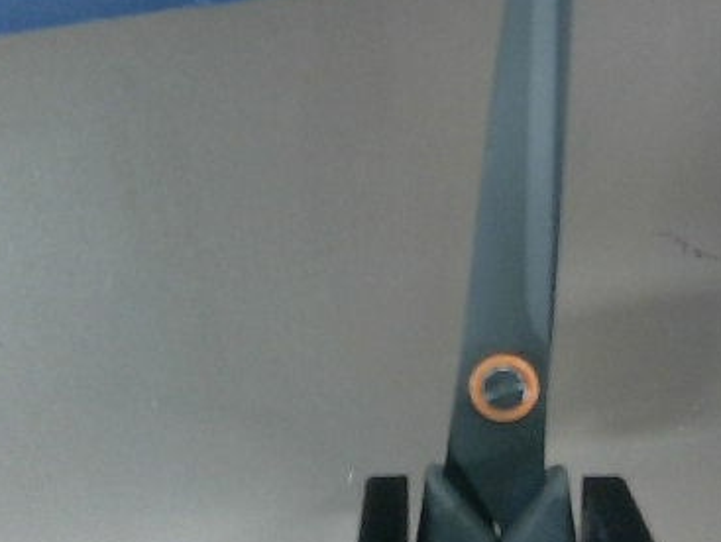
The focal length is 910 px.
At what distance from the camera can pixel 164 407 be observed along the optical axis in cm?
21.9

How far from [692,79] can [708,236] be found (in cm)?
3.4

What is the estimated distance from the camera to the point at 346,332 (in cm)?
20.9

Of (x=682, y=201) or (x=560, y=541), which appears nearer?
(x=560, y=541)

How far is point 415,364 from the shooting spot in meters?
0.208

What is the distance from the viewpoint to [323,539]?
0.219 metres

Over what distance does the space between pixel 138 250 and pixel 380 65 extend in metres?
0.070

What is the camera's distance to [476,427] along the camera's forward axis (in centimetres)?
13.9

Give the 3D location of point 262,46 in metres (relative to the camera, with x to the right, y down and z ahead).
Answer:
(-0.021, -0.049, 0.200)

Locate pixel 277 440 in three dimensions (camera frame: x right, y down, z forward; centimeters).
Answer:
(-1.9, 4.0, 21.6)

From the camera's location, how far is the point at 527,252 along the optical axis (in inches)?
5.30

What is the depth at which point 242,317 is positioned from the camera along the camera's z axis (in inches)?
8.35

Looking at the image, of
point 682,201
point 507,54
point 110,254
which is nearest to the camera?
point 507,54

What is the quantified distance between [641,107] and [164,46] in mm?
105

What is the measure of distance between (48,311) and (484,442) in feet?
0.404

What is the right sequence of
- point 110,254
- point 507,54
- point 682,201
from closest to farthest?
point 507,54, point 682,201, point 110,254

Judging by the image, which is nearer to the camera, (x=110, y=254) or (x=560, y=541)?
(x=560, y=541)

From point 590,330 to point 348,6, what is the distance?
0.089 metres

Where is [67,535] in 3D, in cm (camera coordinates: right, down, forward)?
(-7.2, 6.5, 23.0)

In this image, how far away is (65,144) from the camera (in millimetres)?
211

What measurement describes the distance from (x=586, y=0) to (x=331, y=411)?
0.353 feet

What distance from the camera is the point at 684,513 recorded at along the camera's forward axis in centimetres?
20.5

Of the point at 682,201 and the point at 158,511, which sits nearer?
the point at 682,201
